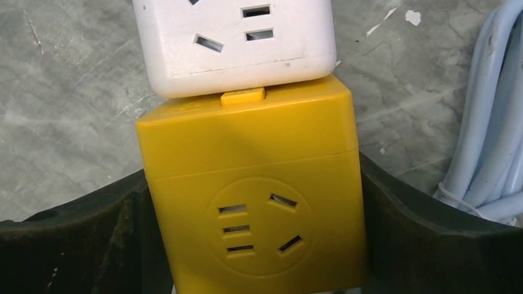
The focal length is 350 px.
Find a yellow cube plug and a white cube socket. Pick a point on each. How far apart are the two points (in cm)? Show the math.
Yellow cube plug: at (253, 184), depth ≈ 9.4 cm
White cube socket: at (233, 9), depth ≈ 9.4 cm
Gap in the image plane ≈ 4.8 cm
Depth gap = 9.4 - 9.4 = 0.0 cm
Total distance = √(gap in the image plane² + depth gap²) = √(4.8² + 0.0²) = 4.8 cm
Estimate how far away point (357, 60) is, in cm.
15.4
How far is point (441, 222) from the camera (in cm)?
7.0
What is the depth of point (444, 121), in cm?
15.6
